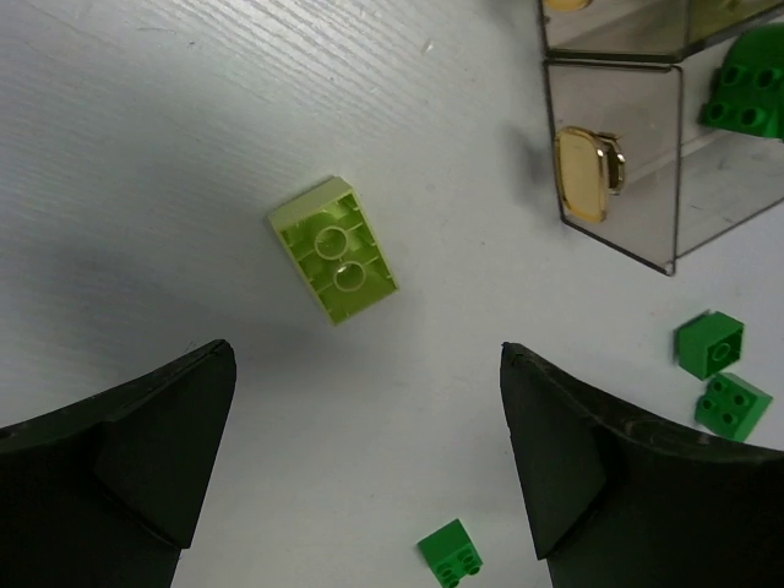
> If you subtract the horizontal image position of the dark green lego at (730, 409) from that of the lime-green lego at (322, 227), measured from the left edge, is the result positive?
no
> If both were identical tools, which would look smaller to this wrist camera, the lime-green lego at (322, 227) or the dark green lego at (730, 409)?
the dark green lego
> Scanning the photo from the right edge inward, does the dark green lego at (730, 409) show up earlier than the lime-green lego at (322, 227)?
yes
> With image rows numbered from the top starting at zero, is the row number of the dark green lego at (730, 409) smaller than that of the lime-green lego at (322, 227)?
no
